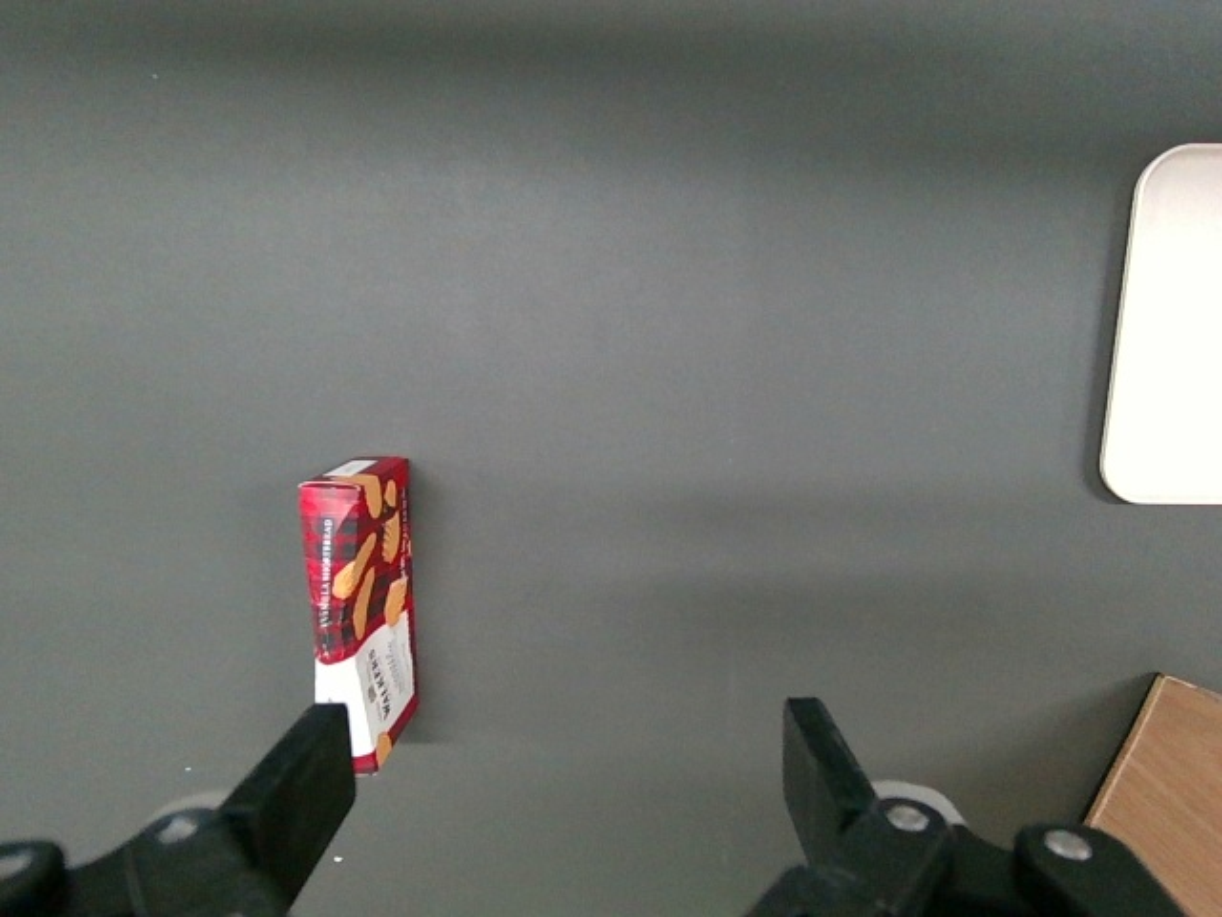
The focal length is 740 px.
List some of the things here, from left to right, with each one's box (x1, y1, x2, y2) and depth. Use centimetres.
- red cookie box: [298, 457, 418, 774]; 46.6 cm
- brown wooden box: [1086, 674, 1222, 917]; 55.3 cm
- white rectangular tray: [1100, 143, 1222, 504]; 56.2 cm

